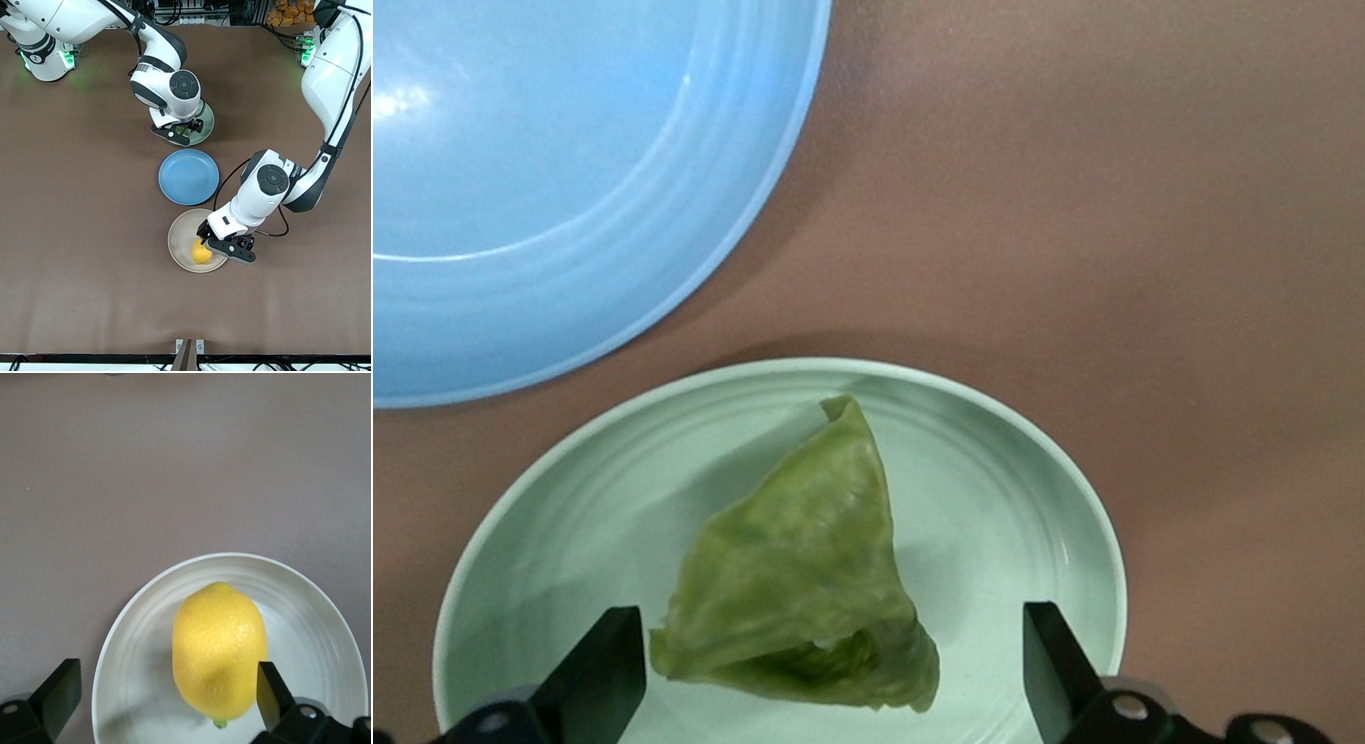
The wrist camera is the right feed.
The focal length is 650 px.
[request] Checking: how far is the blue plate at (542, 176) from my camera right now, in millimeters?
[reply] approx. 154 millimeters
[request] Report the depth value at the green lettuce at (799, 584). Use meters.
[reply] approx. 0.14 meters
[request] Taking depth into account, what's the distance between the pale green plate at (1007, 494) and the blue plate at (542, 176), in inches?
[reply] approx. 6 inches
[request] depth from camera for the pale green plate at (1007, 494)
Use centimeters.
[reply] approx. 19 centimeters
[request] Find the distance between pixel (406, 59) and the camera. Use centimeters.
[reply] approx. 14 centimeters
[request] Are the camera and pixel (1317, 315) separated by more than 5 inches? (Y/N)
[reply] Y
